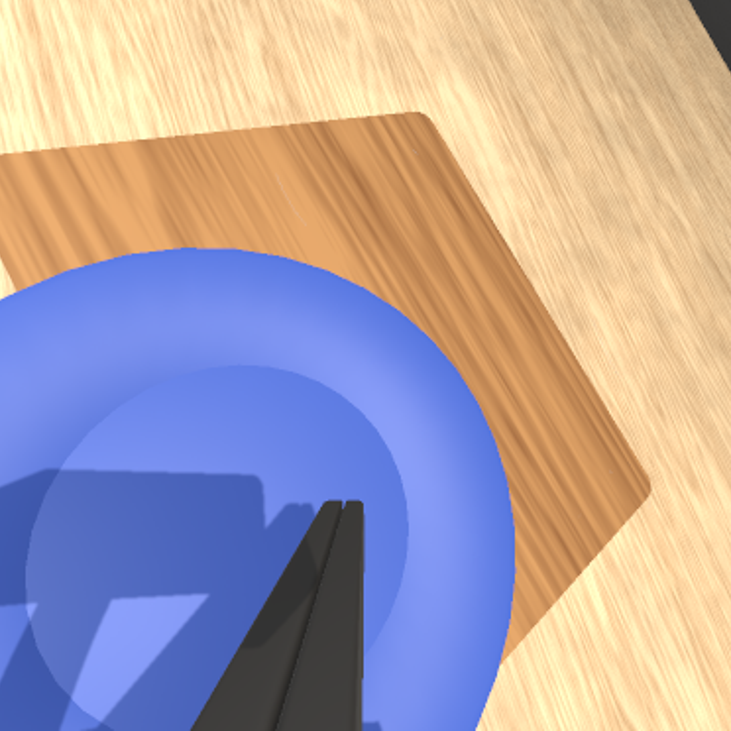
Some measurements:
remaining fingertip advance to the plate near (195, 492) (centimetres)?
Around 3.1 centimetres to go.
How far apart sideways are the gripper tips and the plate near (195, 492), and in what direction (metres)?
Something like 0.060 metres to the left.
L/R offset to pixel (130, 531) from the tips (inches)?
That's 2.9 inches to the left.
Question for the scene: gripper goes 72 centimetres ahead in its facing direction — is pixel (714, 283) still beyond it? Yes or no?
No.
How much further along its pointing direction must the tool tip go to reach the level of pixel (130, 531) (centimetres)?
1.5 centimetres or so.
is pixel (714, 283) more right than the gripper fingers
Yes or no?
Yes.
